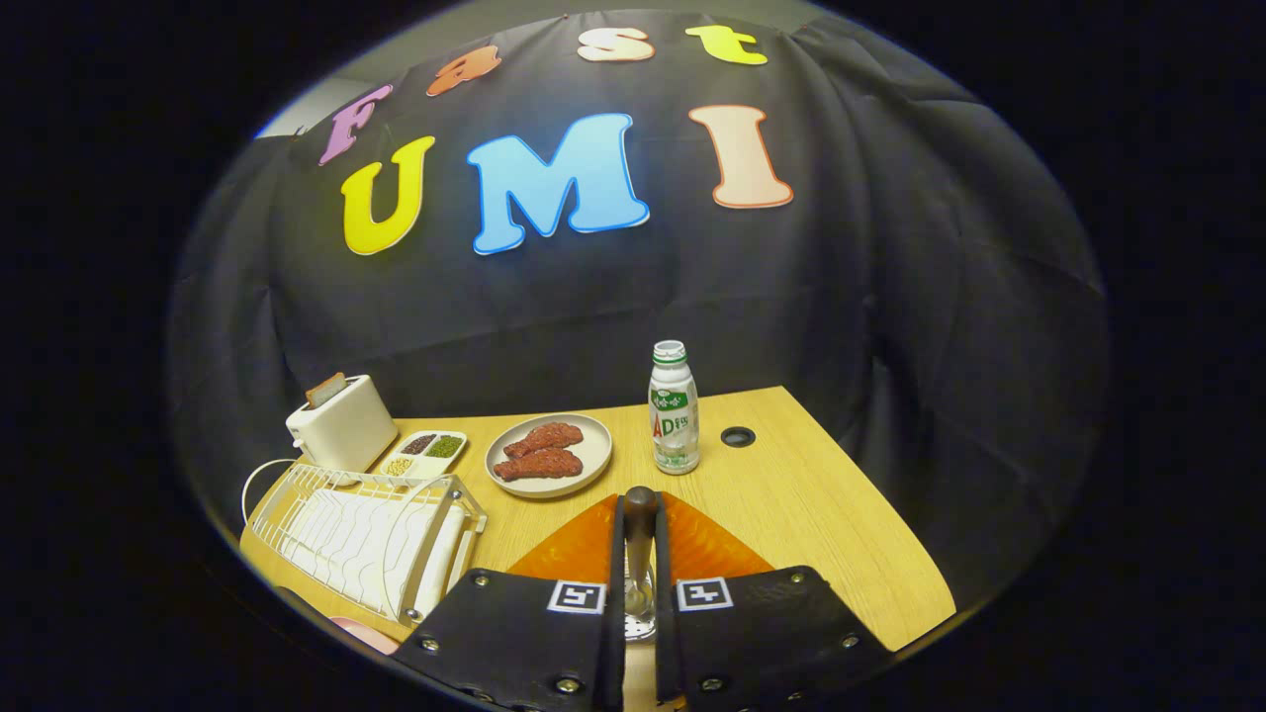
**Question:** the bottle located at x=674, y=407, width
(in cm) Round it. Tell me briefly.
**Answer:** roughly 6cm

**Question:** Next, the distance between the bottle located at x=674, y=407 and the orange plate located at x=584, y=549. (in cm) Round it. Tell me briefly.
**Answer:** Estimated: 30cm.

**Question:** Tell me how far into the scene the orange plate located at x=584, y=549 sits, measured from the camera. (in cm) Round it. Tell me briefly.
**Answer:** 9cm, roughly.

